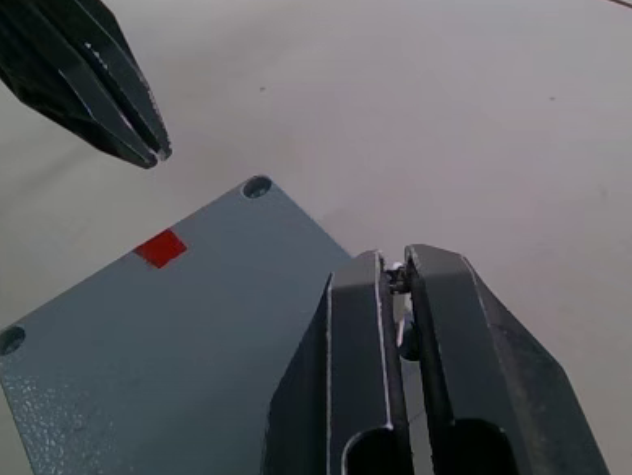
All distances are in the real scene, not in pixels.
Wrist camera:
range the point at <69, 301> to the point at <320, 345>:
8.3 cm
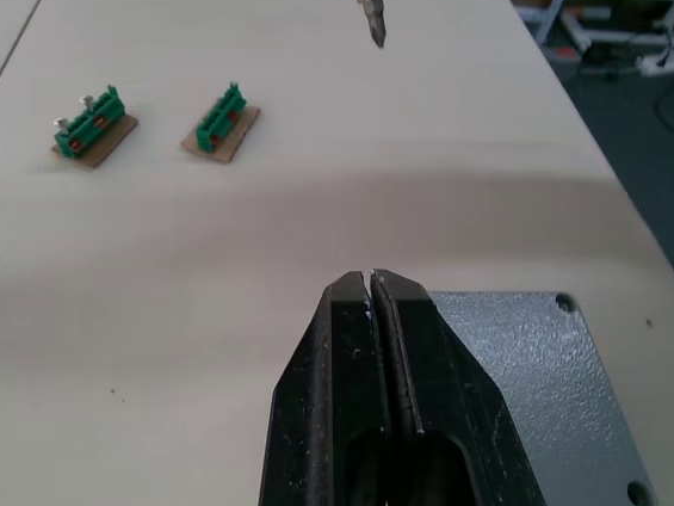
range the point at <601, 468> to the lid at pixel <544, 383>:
2.7 cm
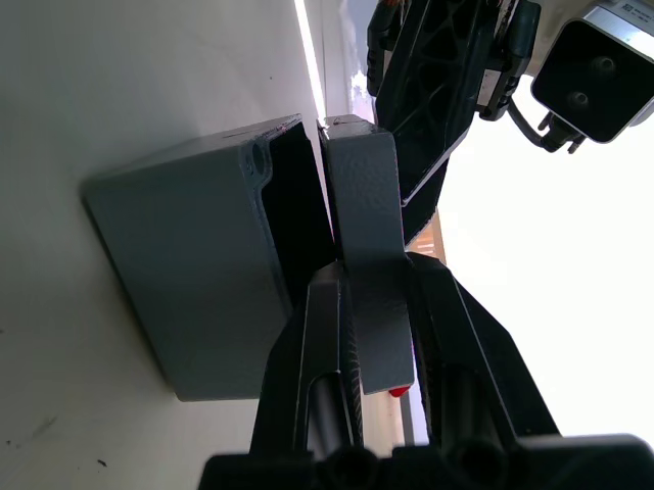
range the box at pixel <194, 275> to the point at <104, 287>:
2.5 cm
